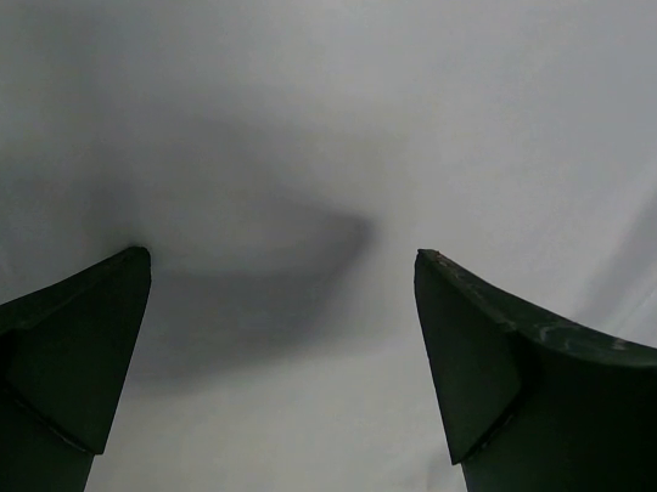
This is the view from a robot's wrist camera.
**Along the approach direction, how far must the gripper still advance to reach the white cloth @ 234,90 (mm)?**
30 mm.

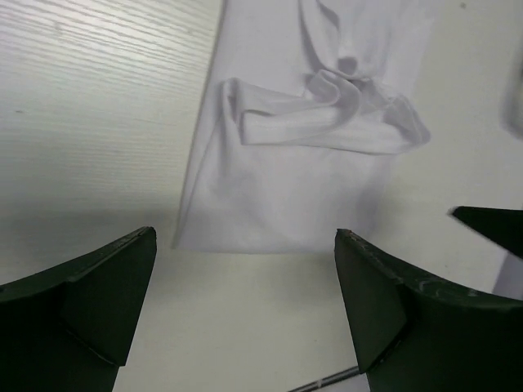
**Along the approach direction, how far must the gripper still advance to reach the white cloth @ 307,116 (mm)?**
162 mm.

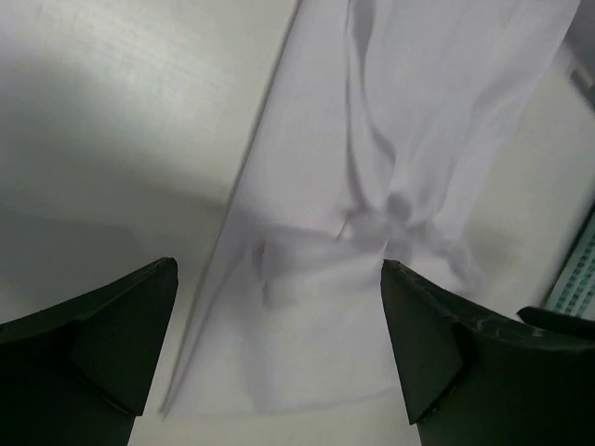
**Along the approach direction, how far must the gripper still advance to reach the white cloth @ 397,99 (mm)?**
141 mm.

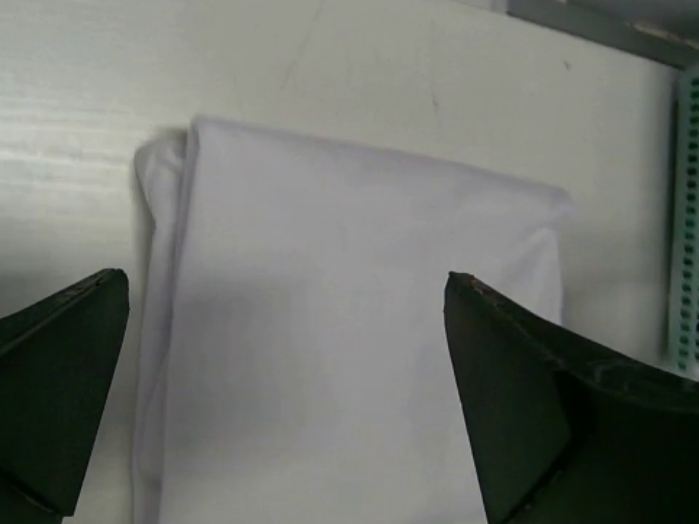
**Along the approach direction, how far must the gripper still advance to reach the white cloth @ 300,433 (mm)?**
19 mm.

